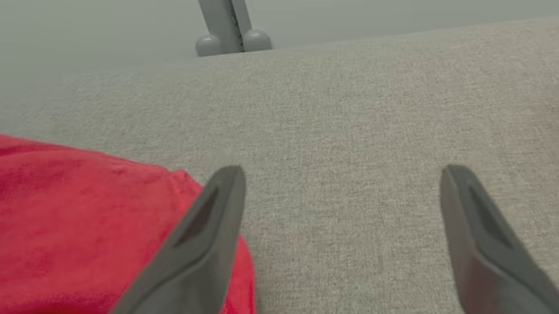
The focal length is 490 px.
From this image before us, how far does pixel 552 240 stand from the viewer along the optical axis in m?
0.184

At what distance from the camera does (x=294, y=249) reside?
207 mm

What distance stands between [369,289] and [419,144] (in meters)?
0.092

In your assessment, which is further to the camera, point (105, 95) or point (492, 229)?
point (105, 95)

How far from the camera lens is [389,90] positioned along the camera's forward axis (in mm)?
295

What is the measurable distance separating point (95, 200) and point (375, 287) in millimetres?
111

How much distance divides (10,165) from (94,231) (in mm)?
39

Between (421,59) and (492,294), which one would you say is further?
(421,59)

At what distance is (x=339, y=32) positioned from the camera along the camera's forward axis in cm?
69.2

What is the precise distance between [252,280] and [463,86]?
0.177 m

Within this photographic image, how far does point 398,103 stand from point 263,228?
0.117m

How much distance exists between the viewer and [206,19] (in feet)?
2.328

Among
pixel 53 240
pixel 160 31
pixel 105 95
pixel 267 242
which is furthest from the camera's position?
pixel 160 31

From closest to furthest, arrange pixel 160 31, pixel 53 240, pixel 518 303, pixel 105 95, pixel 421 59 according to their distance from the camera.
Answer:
pixel 518 303, pixel 53 240, pixel 421 59, pixel 105 95, pixel 160 31

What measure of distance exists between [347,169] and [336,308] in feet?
0.257

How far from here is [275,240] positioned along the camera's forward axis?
8.36 inches

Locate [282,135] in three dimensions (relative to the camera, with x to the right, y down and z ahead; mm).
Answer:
(1, -12, 274)

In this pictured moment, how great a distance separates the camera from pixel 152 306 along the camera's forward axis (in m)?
0.074

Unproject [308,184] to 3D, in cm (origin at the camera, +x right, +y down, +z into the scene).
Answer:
(1.4, 1.4, 23.6)

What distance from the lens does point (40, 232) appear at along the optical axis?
0.181 m

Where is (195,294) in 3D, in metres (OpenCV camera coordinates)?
(-0.013, 0.022, 0.081)

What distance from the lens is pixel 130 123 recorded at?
1.042 feet

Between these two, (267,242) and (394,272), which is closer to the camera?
(394,272)
